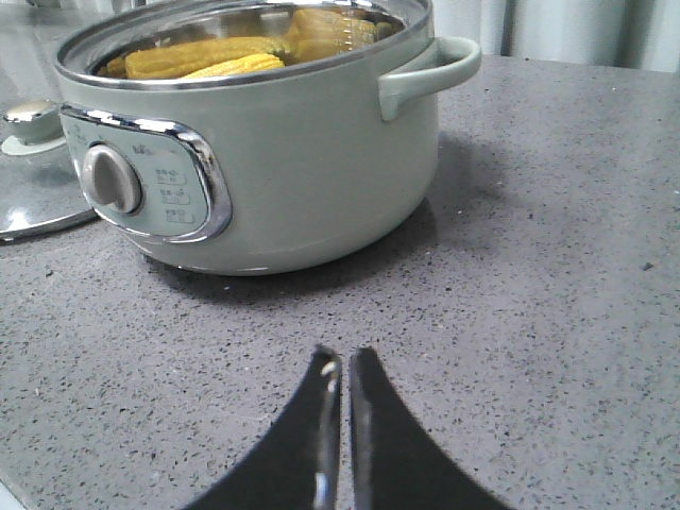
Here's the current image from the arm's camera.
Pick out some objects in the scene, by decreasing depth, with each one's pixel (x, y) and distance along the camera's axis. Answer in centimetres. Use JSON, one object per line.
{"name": "glass pot lid", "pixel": [40, 192], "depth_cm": 45.3}
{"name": "yellow corn cob", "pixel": [313, 33], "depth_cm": 43.5}
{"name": "yellow corn cob", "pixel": [258, 62], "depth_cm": 41.7}
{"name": "glass pot lid", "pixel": [181, 44], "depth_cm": 41.6}
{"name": "yellow corn cob", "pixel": [180, 60], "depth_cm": 41.5}
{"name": "gray slow cooker", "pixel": [304, 163], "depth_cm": 27.3}

